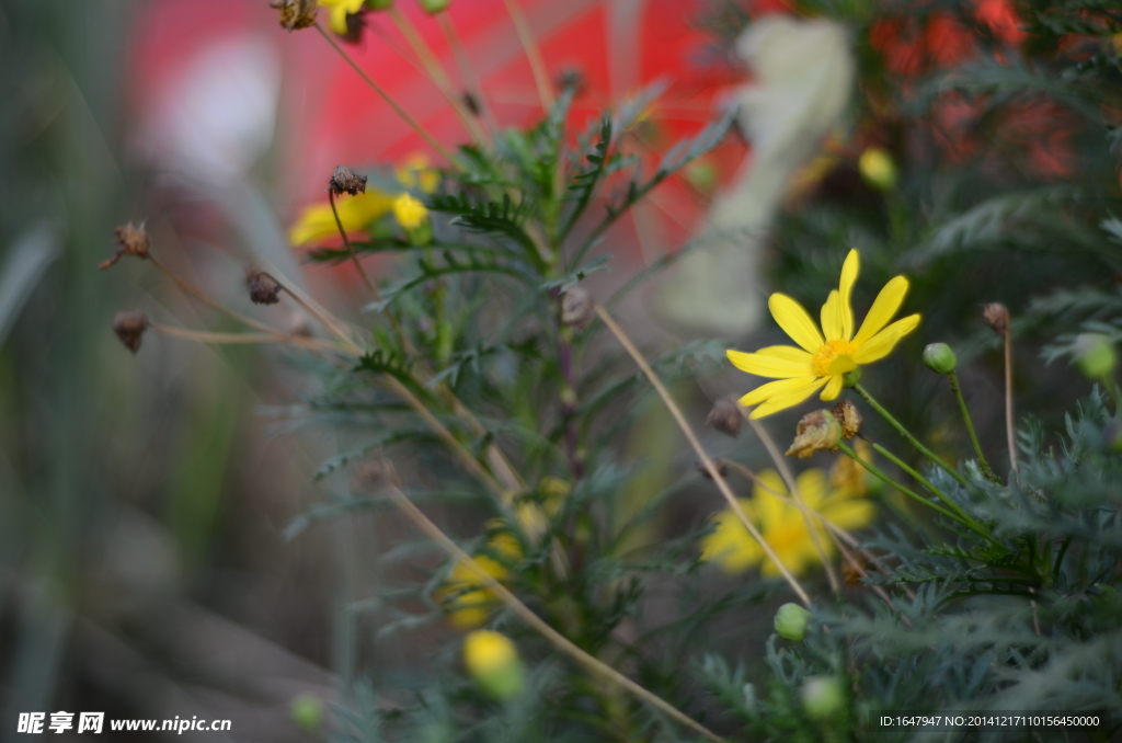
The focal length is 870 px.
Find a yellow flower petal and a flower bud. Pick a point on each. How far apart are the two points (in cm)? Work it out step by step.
Yellow flower petal: at (847, 292), depth: about 18.9 cm
Flower bud: at (494, 663), depth: about 16.2 cm
Gap in the image plane: about 10.3 cm
Depth gap = 18.9 - 16.2 = 2.7 cm
Straight-line distance = sqrt(gap in the image plane^2 + depth gap^2) = sqrt(10.3^2 + 2.7^2) = 10.6 cm
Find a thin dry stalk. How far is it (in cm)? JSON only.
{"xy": [700, 450], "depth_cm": 21.0}
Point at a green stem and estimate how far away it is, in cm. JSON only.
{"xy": [912, 493], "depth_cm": 17.0}
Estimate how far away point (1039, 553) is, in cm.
17.8
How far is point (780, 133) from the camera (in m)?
0.300
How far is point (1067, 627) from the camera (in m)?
0.172
